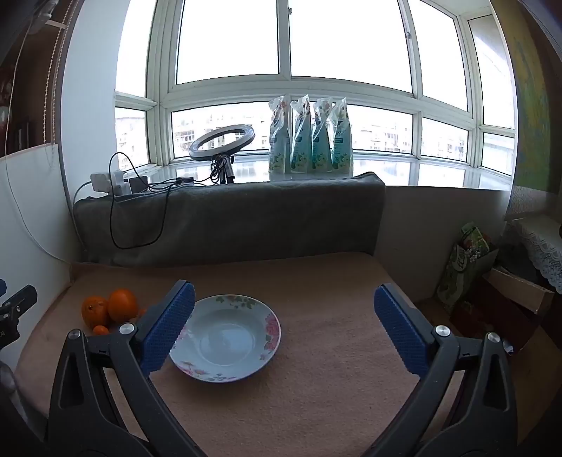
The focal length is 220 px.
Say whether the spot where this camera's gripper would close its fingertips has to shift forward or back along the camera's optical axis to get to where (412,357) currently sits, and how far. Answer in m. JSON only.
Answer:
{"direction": "back", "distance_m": 0.068}

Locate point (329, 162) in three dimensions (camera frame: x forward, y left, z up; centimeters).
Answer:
(61.4, -13.9, 17.3)

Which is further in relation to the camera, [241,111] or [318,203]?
[241,111]

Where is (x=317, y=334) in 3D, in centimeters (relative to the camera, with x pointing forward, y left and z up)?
(31.3, -5.7, -18.2)

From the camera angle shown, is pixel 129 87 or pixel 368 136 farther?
pixel 368 136

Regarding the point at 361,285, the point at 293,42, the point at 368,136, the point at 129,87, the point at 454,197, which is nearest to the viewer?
the point at 361,285

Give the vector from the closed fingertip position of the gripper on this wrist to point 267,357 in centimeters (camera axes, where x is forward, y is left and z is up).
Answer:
(11.9, 2.1, -14.6)

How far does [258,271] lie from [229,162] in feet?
0.92

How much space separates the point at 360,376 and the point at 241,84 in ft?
4.08

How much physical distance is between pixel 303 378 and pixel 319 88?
1240mm

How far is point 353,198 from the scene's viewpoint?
1.515 feet

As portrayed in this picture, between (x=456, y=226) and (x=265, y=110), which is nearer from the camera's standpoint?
(x=456, y=226)

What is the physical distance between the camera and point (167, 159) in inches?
42.81

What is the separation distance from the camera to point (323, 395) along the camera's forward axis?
0.21 meters

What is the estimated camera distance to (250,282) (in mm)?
440

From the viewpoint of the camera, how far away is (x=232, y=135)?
31.89 inches

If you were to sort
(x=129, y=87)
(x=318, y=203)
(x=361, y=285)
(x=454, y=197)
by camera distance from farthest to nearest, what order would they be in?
1. (x=129, y=87)
2. (x=454, y=197)
3. (x=318, y=203)
4. (x=361, y=285)

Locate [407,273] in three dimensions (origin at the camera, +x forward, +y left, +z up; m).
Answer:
(0.588, -0.398, -0.164)

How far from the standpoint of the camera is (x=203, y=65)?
3.039 feet

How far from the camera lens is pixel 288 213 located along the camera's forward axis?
45.8 cm

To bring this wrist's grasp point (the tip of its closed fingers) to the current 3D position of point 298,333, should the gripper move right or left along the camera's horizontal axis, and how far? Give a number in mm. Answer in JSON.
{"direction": "right", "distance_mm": 26}

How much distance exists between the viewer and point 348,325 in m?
0.32

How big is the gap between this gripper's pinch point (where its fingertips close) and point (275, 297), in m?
0.29

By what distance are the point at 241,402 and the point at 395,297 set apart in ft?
0.82

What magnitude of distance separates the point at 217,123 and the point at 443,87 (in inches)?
64.03

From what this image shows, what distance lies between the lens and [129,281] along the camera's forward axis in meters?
0.42

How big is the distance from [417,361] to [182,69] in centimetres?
140.6
